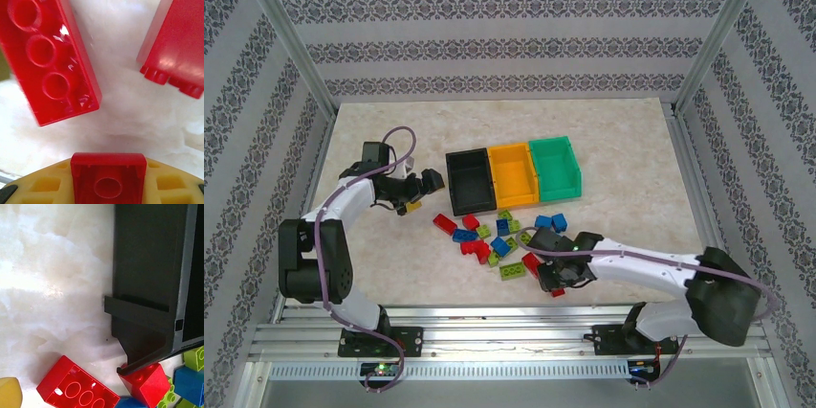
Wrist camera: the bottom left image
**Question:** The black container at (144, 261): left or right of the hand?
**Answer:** right

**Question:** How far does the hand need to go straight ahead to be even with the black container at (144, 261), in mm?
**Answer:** roughly 80 millimeters

